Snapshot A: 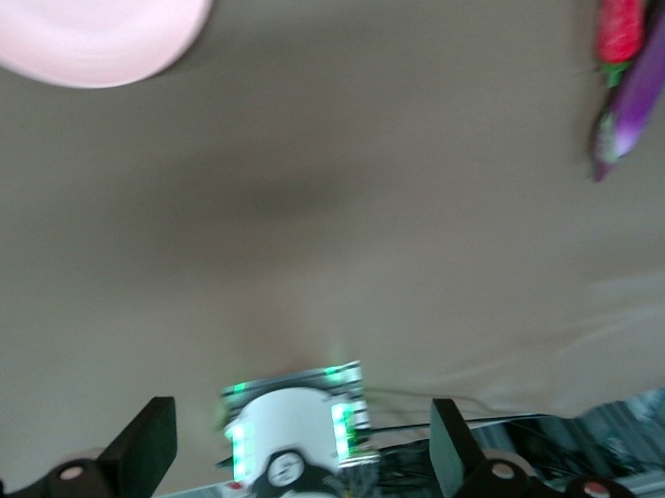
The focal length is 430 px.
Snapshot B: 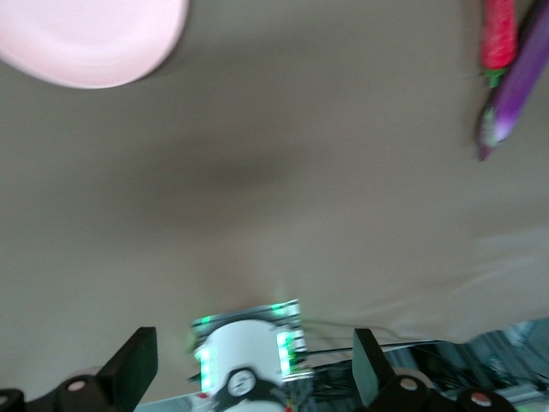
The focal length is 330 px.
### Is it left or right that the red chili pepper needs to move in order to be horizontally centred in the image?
Left

